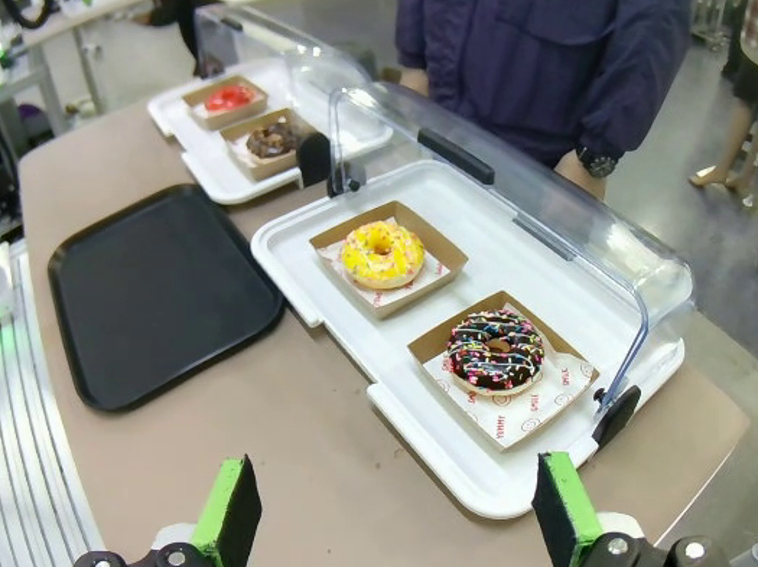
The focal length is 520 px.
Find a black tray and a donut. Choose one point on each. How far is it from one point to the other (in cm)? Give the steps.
Black tray: pixel (160, 287), depth ≈ 58.6 cm
Donut: pixel (381, 254), depth ≈ 60.4 cm
Difference across the image ≈ 27.8 cm
Depth difference = 60.4 − 58.6 = 1.8 cm
Distance = √(difference across the image² + depth difference²) = √(27.8² + 1.8²) = 27.9 cm
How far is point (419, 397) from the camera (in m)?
0.491
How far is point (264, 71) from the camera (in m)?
0.964
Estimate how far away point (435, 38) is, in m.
0.800
